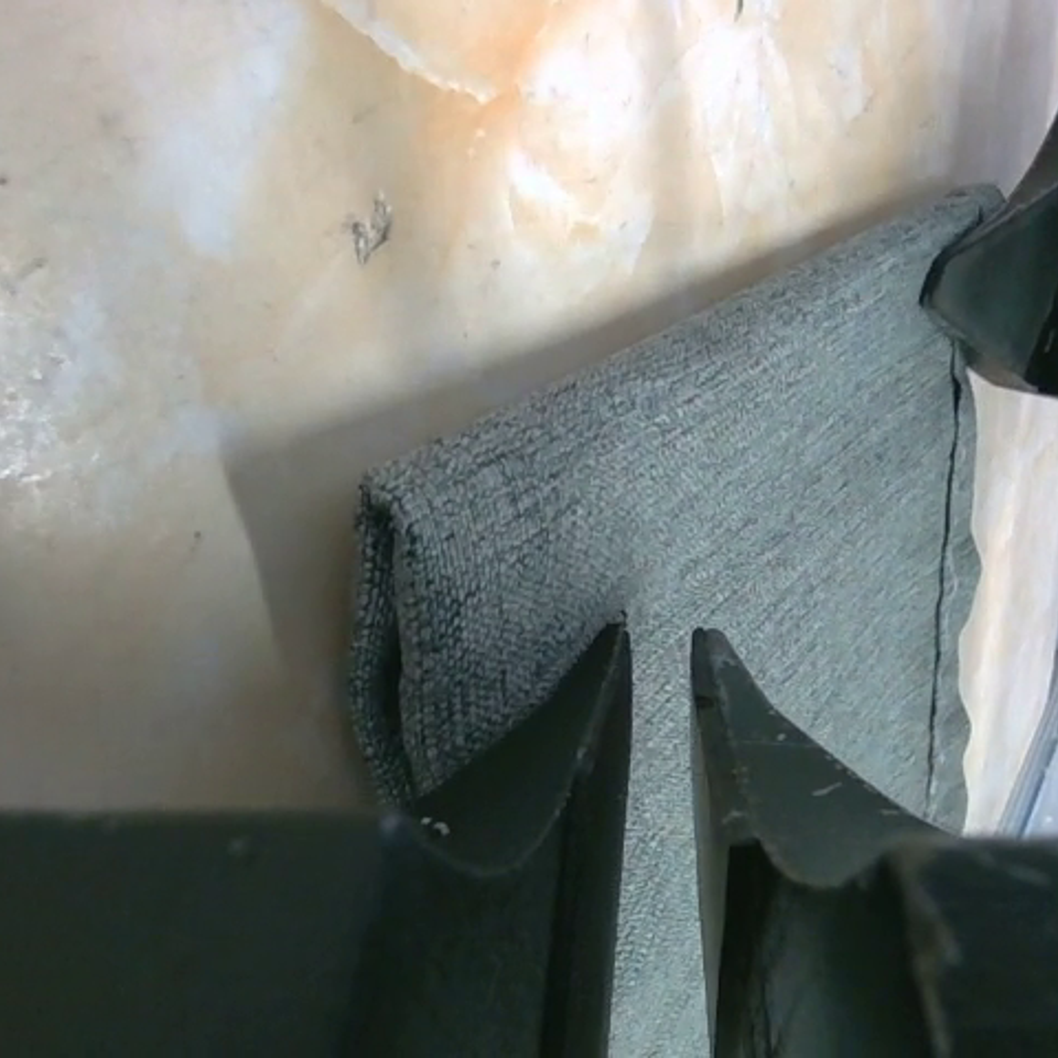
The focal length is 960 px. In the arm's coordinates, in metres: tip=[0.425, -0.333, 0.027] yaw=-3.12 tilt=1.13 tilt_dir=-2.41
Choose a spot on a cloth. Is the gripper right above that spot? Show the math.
Cloth: pixel (721, 486)
Spot straight below the gripper: (616, 643)
Error right in the picture ≈ 0.029 m
Error up in the picture ≈ 0.021 m
Picture right, in the arm's axes = (cos(yaw), sin(yaw)) = (cos(-3.12), sin(-3.12)) = (-1.000, -0.022)
Picture up, in the arm's axes = (-sin(yaw), cos(yaw)) = (0.022, -1.000)
Move = error right × picture right + error up × picture up = 0.029 × (-1.000, -0.022) + 0.021 × (0.022, -1.000) = (-0.029, -0.022) m
Goal = tip + move = (0.425, -0.333) + (-0.029, -0.022) = (0.396, -0.355) m
Length of the move = √((-0.029)² + (-0.022)²) = 0.036 m
Lined up (within 0.02 m)? 0.036 ≥ 0.02, so no
